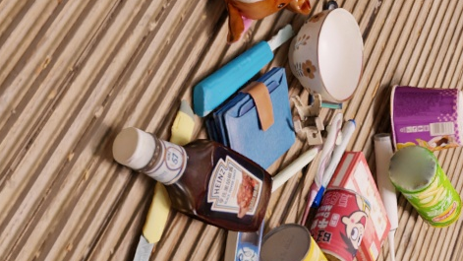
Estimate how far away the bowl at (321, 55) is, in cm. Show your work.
Opposite edges: (337, 7), (337, 103)
Real size parallel to the image plane ≈ 11.7 cm
Size in the image = 103 - 7 = 96 px
Focal length ≈ 900 px
Depth = focal length · real size / size in the image = 900 · 11.7 / 96 = 109.7 cm
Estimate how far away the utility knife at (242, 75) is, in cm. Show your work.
Opposite edges: (192, 107), (292, 27)
Real size parallel to the image plane ≈ 14.3 cm
Size in the image = √((292 - 192)² + (107 - 27)²) = 128 px
Depth = focal length · real size / size in the image = 900 · 14.3 / 128 = 100.5 cm
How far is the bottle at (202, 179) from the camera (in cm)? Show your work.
Opposite edges: (112, 142), (267, 207)
Real size parallel to the image plane ≈ 16.6 cm
Size in the image = √((267 - 112)² + (207 - 142)²) = 168 px
Depth = focal length · real size / size in the image = 900 · 16.6 / 168 = 88.9 cm
